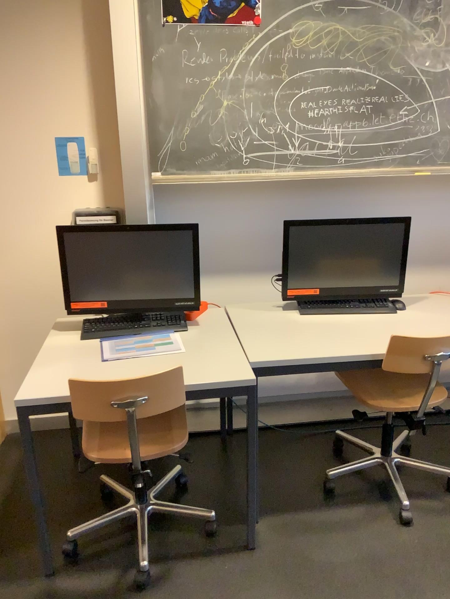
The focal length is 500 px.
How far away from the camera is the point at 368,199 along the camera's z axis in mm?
2672

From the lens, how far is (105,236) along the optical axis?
208 centimetres

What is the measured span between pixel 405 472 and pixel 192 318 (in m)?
1.20

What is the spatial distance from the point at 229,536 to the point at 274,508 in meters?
0.25

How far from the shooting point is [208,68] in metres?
2.16

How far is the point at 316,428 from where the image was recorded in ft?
8.81

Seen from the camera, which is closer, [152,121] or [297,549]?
[297,549]

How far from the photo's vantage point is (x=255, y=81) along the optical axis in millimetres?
2197

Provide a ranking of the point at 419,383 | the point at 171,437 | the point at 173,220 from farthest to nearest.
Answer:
the point at 173,220 > the point at 419,383 > the point at 171,437

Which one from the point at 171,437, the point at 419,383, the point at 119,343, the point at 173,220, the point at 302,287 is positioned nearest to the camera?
the point at 171,437

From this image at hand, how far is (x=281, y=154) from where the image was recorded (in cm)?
231

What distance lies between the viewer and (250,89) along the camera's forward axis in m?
2.20

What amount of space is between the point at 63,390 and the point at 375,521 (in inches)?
53.0

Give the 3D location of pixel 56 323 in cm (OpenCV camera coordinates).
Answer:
(-78, 14, 232)

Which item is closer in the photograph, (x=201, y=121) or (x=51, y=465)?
(x=201, y=121)

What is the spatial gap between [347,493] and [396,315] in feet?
2.70

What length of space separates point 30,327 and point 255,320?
48.0 inches

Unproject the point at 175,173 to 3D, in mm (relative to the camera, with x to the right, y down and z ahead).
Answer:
(-221, -550, 2289)

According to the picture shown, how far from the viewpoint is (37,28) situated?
7.38 feet

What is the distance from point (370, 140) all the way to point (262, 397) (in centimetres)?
147

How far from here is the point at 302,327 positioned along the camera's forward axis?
2.17 meters

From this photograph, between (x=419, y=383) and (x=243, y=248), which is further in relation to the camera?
(x=243, y=248)

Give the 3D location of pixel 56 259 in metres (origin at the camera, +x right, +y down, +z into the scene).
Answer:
(-0.86, -0.17, 2.56)
